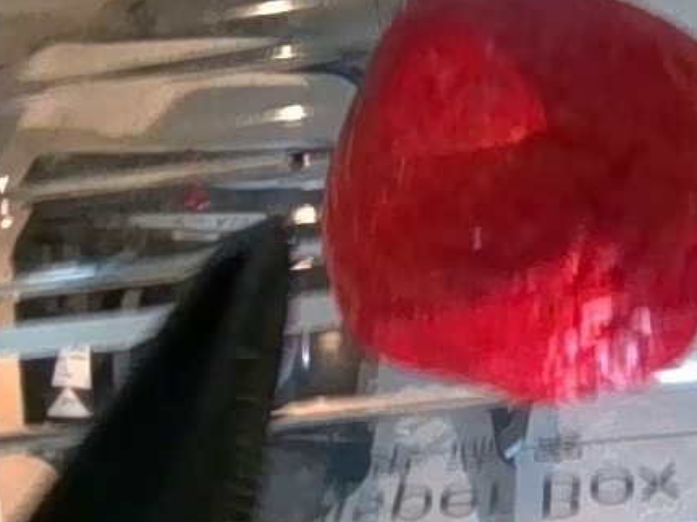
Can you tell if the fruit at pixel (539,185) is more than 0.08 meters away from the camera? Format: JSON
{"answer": true}
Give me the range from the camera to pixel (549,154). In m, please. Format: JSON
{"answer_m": 0.155}
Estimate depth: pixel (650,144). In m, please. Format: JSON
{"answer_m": 0.157}
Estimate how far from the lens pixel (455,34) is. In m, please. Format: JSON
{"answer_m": 0.166}
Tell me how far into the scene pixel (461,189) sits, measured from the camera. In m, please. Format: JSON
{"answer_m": 0.156}
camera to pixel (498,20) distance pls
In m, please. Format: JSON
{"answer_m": 0.166}
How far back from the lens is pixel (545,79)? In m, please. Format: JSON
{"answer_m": 0.158}
